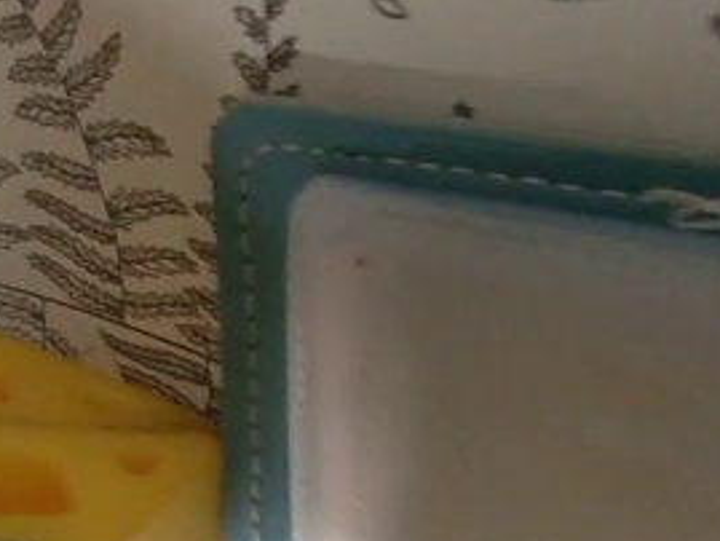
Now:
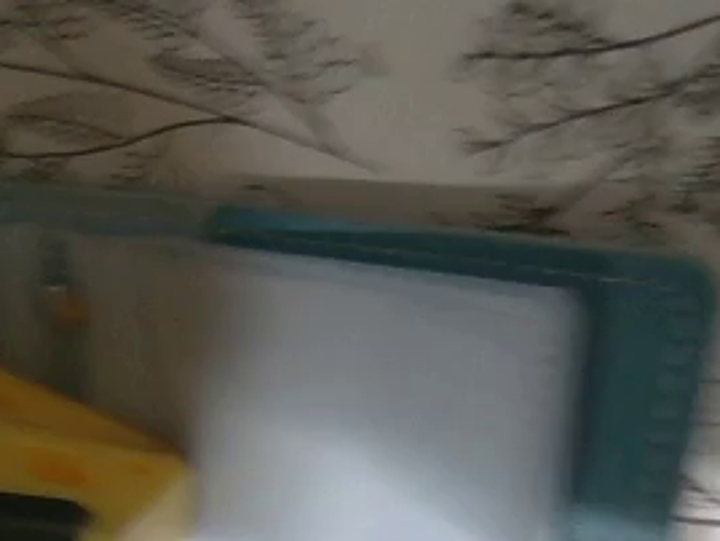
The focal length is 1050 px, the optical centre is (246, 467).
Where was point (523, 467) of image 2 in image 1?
out of view
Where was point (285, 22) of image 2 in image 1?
out of view
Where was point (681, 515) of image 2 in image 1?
out of view
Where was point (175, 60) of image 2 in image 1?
out of view
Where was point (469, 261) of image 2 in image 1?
out of view
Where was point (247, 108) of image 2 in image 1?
out of view
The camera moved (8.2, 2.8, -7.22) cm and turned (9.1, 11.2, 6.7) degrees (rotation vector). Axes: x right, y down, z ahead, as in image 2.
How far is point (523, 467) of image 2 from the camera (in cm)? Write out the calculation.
Match in image 1: out of view, so can't triangulate
Depth ~ 12.6 cm
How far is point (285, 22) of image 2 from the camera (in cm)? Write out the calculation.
Match in image 1: out of view, so can't triangulate
Depth ~ 11.7 cm
